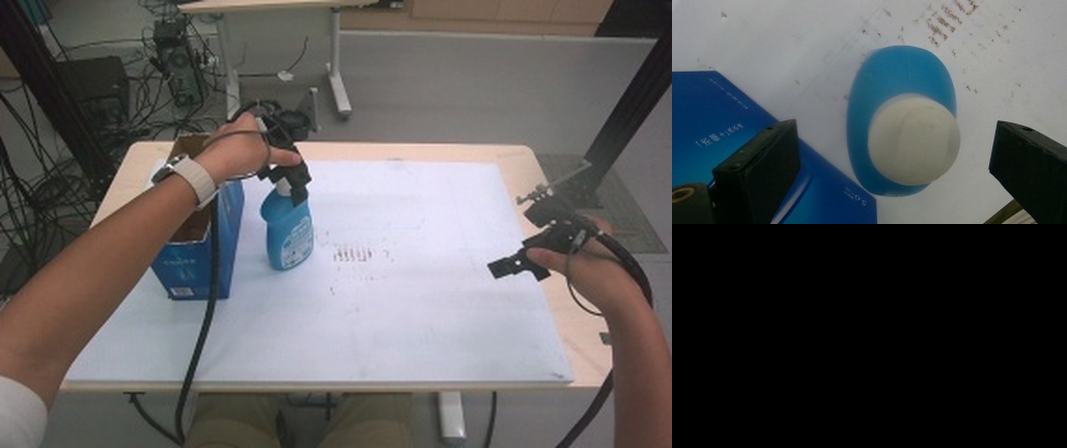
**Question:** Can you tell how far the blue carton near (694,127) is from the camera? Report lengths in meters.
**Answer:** 0.165 meters

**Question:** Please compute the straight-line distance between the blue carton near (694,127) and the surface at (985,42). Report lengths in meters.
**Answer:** 0.291 meters

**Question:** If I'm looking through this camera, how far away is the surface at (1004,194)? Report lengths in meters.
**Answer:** 0.299 meters

